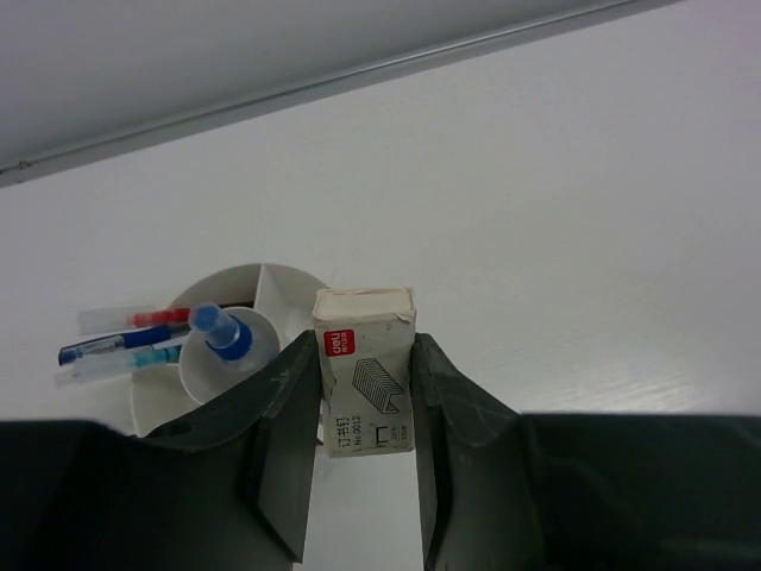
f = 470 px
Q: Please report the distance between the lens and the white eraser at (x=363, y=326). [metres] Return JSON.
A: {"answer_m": 0.13}
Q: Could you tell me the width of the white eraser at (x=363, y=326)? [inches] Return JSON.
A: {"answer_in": 1}
